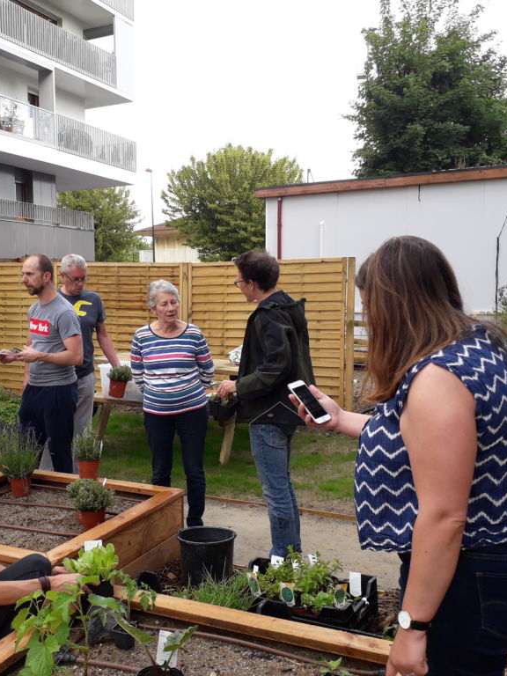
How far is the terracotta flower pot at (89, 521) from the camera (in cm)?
371.3
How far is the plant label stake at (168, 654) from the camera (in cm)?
228.7
